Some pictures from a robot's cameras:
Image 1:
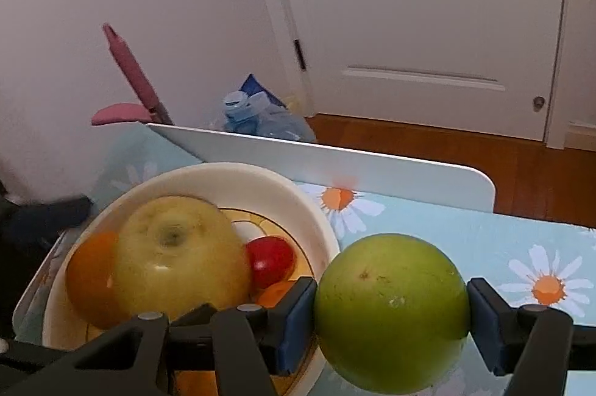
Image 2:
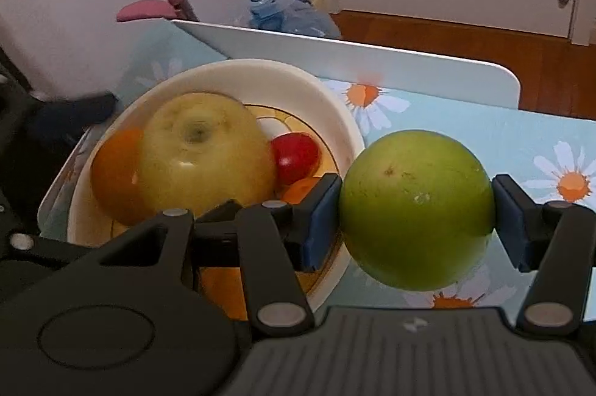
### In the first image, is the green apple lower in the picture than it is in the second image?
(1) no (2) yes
2

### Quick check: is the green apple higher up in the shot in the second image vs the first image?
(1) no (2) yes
2

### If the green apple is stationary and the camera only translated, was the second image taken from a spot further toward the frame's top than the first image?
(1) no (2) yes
1

